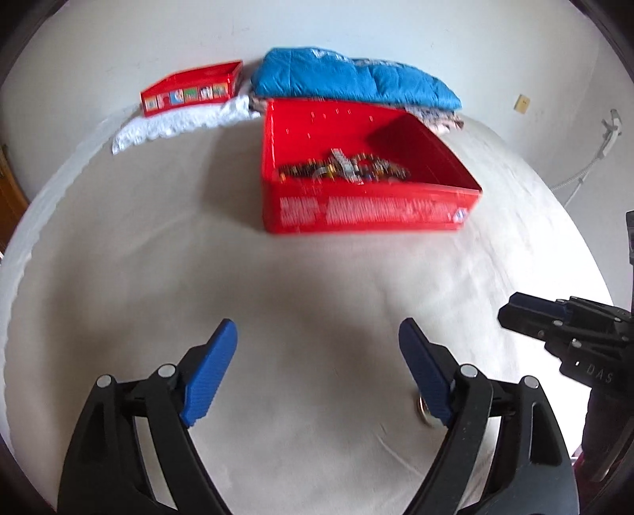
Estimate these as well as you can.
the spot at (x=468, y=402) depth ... 2 in.
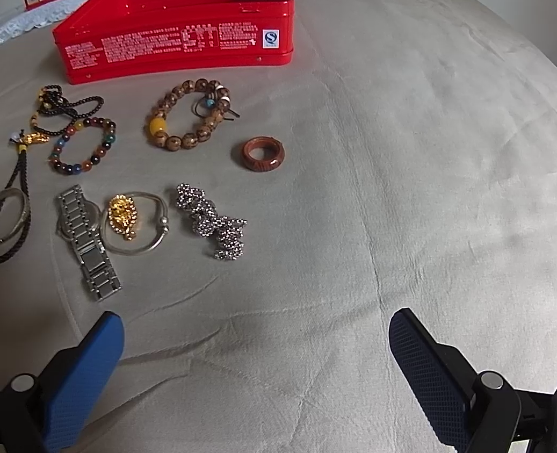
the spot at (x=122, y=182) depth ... 8 in.
